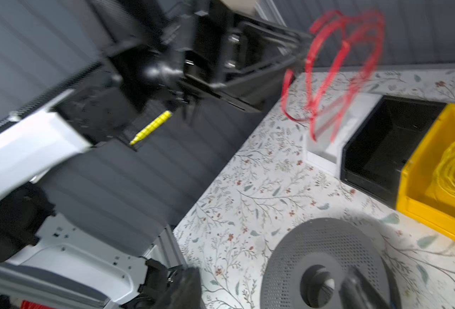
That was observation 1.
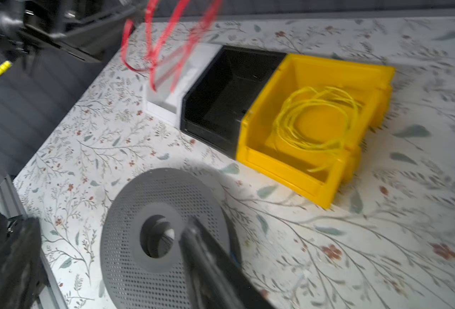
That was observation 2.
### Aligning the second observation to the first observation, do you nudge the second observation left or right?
right

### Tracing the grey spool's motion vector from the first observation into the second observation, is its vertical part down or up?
up

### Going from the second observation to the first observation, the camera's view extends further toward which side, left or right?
left

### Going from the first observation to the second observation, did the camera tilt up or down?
down

